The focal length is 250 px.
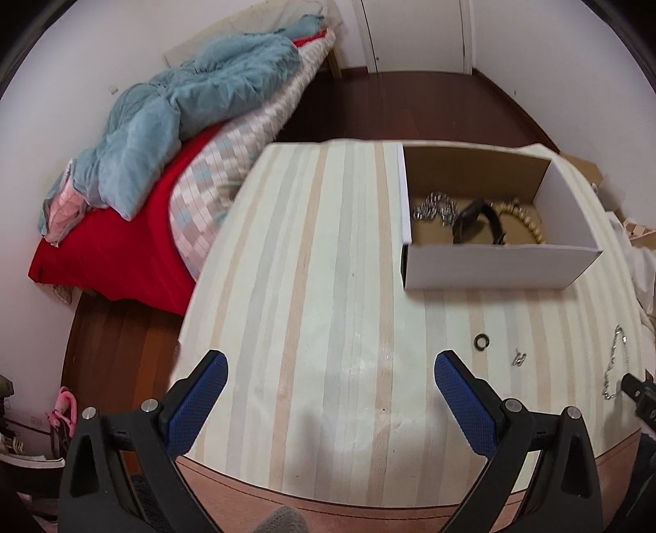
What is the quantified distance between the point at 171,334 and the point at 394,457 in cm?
90.6

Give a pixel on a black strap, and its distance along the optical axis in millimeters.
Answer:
(472, 222), 217 millimeters

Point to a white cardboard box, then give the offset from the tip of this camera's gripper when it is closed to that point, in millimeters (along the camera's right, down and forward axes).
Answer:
[492, 267], offset (122, -43, 29)

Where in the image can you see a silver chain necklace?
[615, 365]

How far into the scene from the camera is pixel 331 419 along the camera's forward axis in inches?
6.97

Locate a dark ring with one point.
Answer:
(481,341)

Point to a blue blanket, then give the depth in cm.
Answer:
(185, 103), 32.2 cm

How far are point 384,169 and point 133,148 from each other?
1.342 ft

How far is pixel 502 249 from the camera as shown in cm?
14.0

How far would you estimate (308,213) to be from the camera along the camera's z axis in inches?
11.25

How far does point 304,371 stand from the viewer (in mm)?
201

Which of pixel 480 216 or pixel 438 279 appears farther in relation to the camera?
pixel 480 216

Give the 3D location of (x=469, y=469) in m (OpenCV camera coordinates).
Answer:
(0.108, 0.149, 0.130)

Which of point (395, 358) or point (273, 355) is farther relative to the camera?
point (273, 355)

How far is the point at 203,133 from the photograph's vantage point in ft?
1.348

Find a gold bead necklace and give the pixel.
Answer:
(529, 222)

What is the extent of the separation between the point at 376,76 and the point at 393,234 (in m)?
2.102

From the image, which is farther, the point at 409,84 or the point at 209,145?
the point at 409,84

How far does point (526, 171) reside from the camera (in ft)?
0.625

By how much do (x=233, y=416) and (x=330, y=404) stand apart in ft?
0.305

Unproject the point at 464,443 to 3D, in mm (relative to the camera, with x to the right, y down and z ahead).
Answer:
(104, 128, 142)

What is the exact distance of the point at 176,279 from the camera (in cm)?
39.7

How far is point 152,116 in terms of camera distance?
0.957 feet
